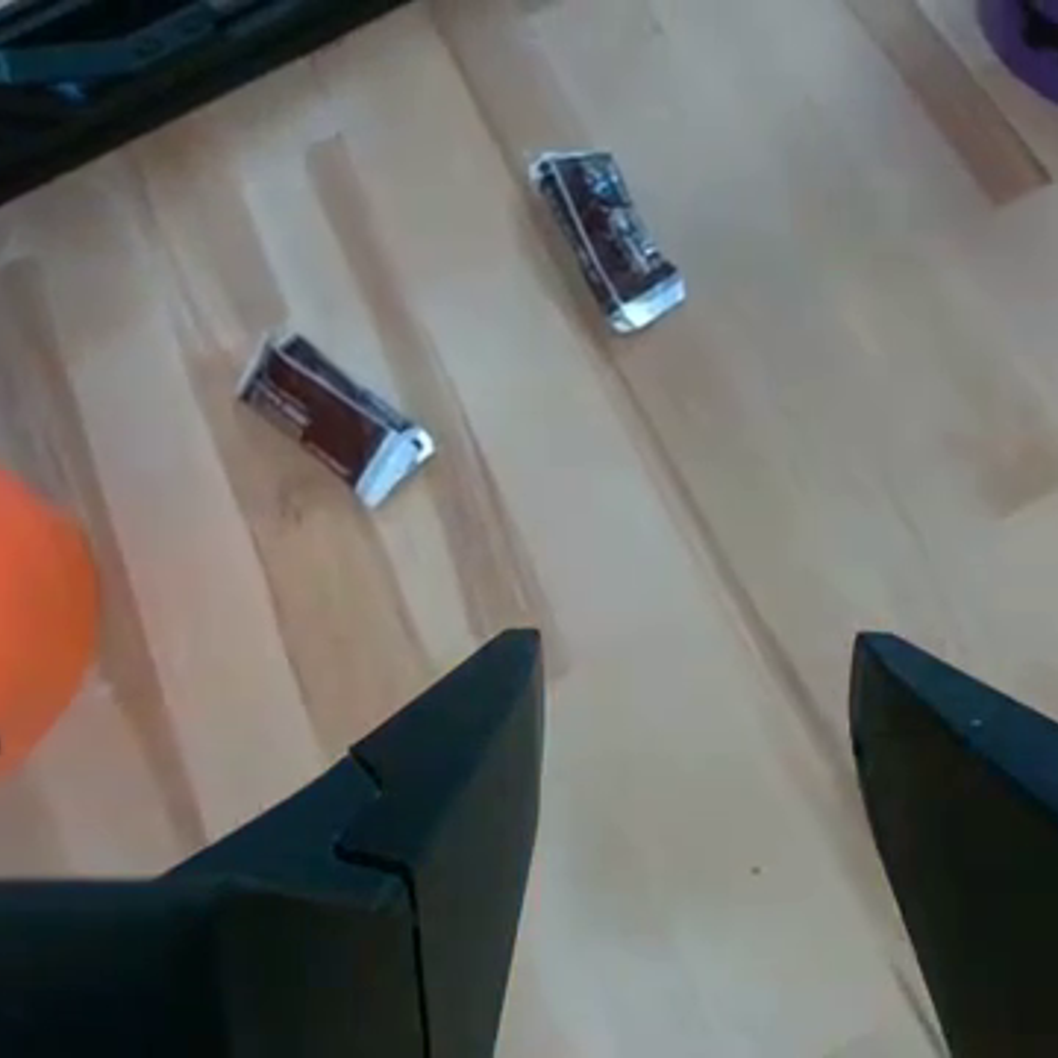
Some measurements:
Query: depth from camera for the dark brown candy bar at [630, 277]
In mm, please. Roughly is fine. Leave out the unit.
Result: 332
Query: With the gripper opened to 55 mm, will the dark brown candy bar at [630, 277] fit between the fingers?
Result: yes
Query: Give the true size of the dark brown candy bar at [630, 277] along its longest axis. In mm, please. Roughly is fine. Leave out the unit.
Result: 71
